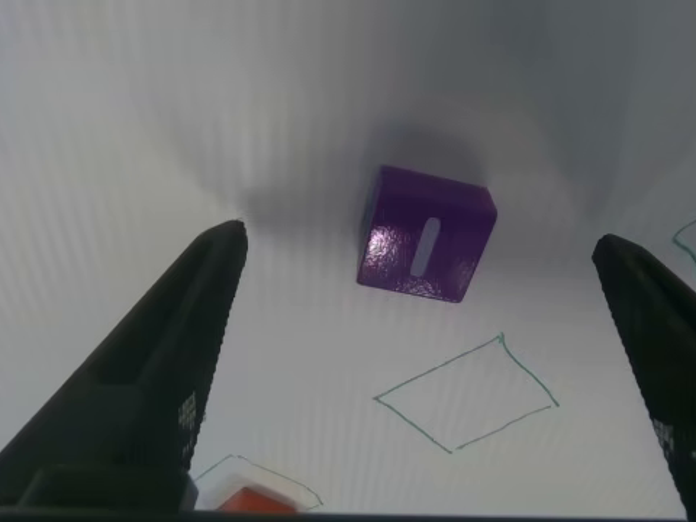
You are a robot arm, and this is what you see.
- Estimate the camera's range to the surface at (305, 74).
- 11.4 cm, roughly.
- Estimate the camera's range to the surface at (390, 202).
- 11.4 cm, roughly.
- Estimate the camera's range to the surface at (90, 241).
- 14.4 cm, roughly.
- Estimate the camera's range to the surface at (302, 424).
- 18.3 cm, roughly.
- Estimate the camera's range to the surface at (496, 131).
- 11.7 cm, roughly.
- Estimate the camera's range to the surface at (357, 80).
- 11.4 cm, roughly.
